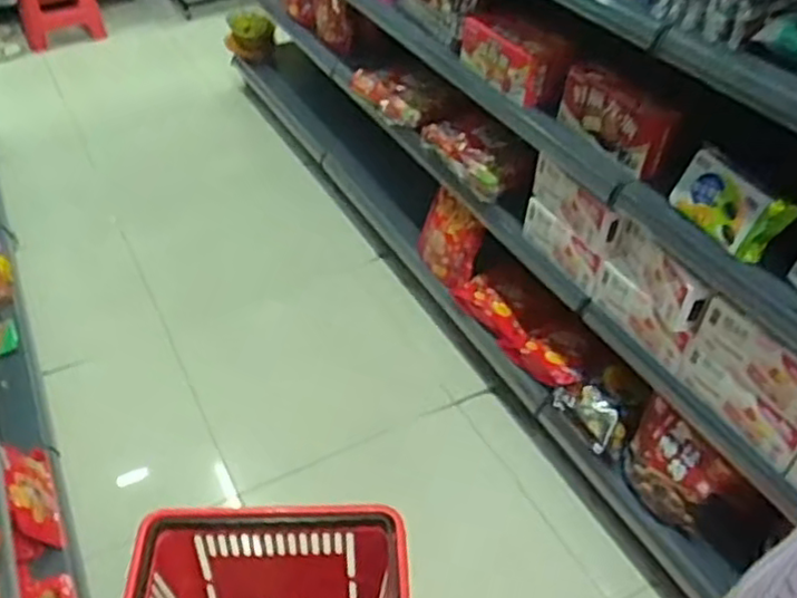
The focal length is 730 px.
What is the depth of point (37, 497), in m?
1.384
